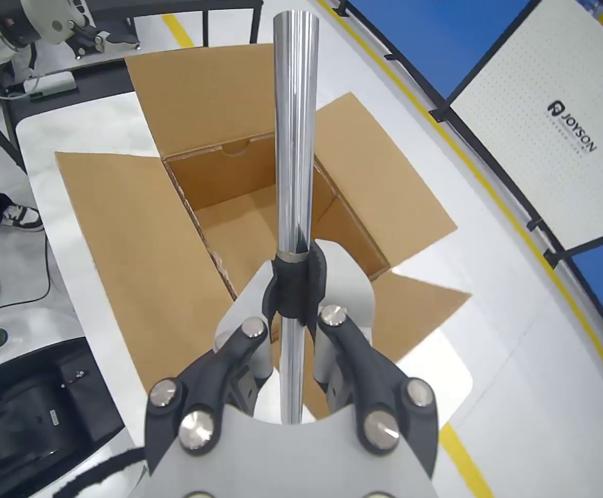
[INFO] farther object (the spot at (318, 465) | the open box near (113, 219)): the open box near (113, 219)
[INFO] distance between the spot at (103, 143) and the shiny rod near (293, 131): 23.7 in
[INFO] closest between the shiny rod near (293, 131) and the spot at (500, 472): the shiny rod near (293, 131)
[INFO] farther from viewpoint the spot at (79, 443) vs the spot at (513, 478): the spot at (513, 478)
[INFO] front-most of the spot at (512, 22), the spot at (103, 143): the spot at (103, 143)
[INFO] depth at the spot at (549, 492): 43.8 in
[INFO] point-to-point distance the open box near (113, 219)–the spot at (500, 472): 71.4 in
